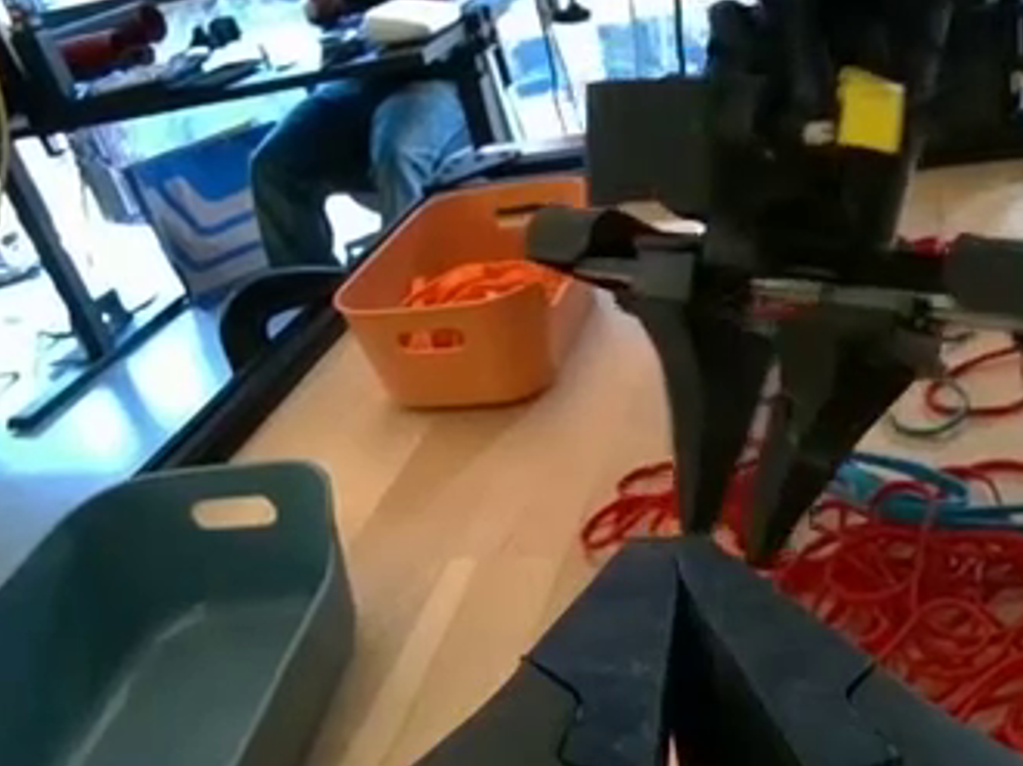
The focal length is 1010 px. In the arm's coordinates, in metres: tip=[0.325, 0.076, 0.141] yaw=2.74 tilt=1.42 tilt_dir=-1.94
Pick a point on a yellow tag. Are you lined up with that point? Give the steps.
Yellow tag: pixel (866, 94)
Spot straight below the gripper: below the image
Error right in the image ≈ 0.060 m
Error up in the image ≈ 0.161 m
Image right, in the arm's axes = (cos(yaw), sin(yaw)) = (cos(2.74), sin(2.74)) = (-0.920, 0.391)
Image up, in the arm's axes = (-sin(yaw), cos(yaw)) = (-0.391, -0.920)
Move = error right × image right + error up × image up = 0.060 × (-0.920, 0.391) + 0.161 × (-0.391, -0.920) = (-0.118, -0.125) m
New position = tip + move = (0.325, 0.076) + (-0.118, -0.125) = (0.207, -0.049) m
Distance to move = √((-0.118)² + (-0.125)²) = 0.172 m
Lined up (within 0.02 m)? 0.172 ≥ 0.02, so no
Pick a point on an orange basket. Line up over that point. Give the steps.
Orange basket: pixel (472, 351)
Spot straight below the gripper: below the image
Error right in the image ≈ -0.089 m
Error up in the image ≈ 0.324 m
Image right, in the arm's axes = (cos(yaw), sin(yaw)) = (cos(2.74), sin(2.74)) = (-0.920, 0.391)
Image up, in the arm's axes = (-sin(yaw), cos(yaw)) = (-0.391, -0.920)
Move = error right × image right + error up × image up = -0.089 × (-0.920, 0.391) + 0.324 × (-0.391, -0.920) = (-0.045, -0.333) m
New position = tip + move = (0.325, 0.076) + (-0.045, -0.333) = (0.280, -0.257) m
Distance to move = √((-0.045)² + (-0.333)²) = 0.336 m
Lined up before moving (within 0.02 m)? 0.336 ≥ 0.02, so no
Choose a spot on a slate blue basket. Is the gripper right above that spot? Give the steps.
Slate blue basket: pixel (150, 655)
Spot straight below the gripper: below the image
Error right in the image ≈ -0.207 m
Error up in the image ≈ 0.189 m
Image right, in the arm's axes = (cos(yaw), sin(yaw)) = (cos(2.74), sin(2.74)) = (-0.920, 0.391)
Image up, in the arm's axes = (-sin(yaw), cos(yaw)) = (-0.391, -0.920)
Move = error right × image right + error up × image up = -0.207 × (-0.920, 0.391) + 0.189 × (-0.391, -0.920) = (0.117, -0.255) m
New position = tip + move = (0.325, 0.076) + (0.117, -0.255) = (0.442, -0.179) m
Distance to move = √(0.117² + (-0.255)²) = 0.281 m
Lined up (within 0.02 m)? 0.281 ≥ 0.02, so no
